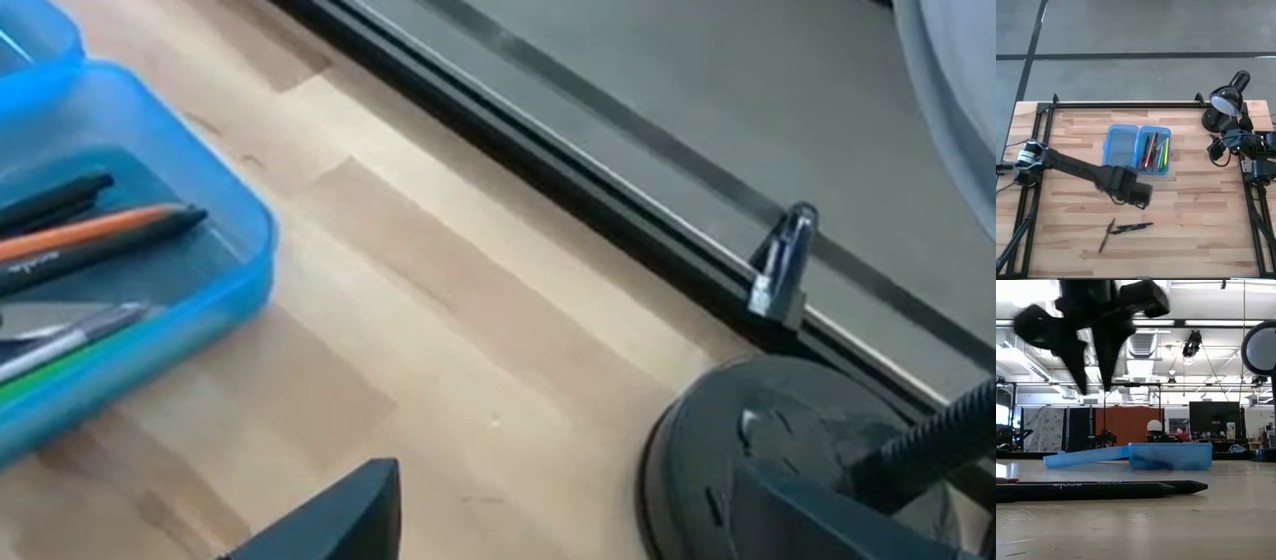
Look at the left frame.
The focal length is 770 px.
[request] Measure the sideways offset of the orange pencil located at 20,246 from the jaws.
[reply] Left: 20.3 centimetres.
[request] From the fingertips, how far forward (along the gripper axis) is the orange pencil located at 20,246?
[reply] 20.0 centimetres.
